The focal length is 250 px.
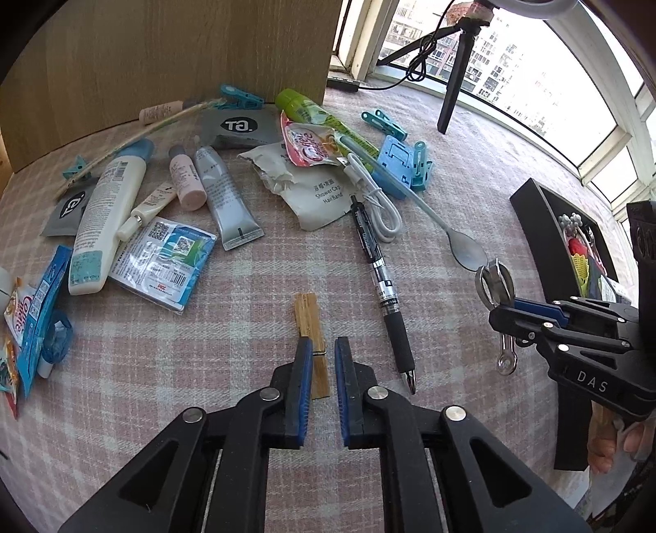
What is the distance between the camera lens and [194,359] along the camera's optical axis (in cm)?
12.8

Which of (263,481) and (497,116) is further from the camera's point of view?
(497,116)

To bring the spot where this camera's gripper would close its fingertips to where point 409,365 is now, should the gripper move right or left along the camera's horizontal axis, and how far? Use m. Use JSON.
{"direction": "right", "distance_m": 0.052}

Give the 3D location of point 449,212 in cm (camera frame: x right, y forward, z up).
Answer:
(11.9, 21.3, 6.2)

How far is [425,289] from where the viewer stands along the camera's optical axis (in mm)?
174

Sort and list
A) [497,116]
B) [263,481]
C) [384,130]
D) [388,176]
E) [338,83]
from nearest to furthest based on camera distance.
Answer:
1. [263,481]
2. [388,176]
3. [384,130]
4. [338,83]
5. [497,116]

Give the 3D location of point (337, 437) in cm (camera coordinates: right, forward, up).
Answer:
(0.8, 12.6, -9.3)

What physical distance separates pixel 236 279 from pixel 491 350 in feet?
0.656

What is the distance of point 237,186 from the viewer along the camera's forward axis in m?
0.172

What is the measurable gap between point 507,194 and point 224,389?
0.371m

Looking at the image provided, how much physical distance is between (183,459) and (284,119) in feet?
0.720

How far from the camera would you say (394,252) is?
18.2 cm

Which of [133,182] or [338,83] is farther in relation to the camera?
[338,83]

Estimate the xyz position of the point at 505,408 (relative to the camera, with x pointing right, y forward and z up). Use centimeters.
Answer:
(15.1, 14.8, -10.9)

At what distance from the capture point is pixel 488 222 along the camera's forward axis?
0.223m

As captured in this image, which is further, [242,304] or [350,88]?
[350,88]

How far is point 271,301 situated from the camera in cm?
15.1

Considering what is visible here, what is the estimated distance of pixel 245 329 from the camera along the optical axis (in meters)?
0.141

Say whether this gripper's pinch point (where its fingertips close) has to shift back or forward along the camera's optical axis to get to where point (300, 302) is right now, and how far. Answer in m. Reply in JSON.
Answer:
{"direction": "forward", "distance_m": 0.021}

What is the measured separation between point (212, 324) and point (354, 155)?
164 mm

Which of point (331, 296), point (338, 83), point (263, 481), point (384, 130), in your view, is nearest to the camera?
point (263, 481)

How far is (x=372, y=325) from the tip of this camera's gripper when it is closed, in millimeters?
41

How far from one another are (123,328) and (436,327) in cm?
21.4

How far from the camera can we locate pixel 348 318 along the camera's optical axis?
0.156 m

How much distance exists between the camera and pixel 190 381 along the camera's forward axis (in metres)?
0.123

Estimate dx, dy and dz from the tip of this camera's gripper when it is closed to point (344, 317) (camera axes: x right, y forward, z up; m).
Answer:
(0.012, 0.025, 0.010)

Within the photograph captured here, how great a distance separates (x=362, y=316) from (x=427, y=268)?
0.221 feet
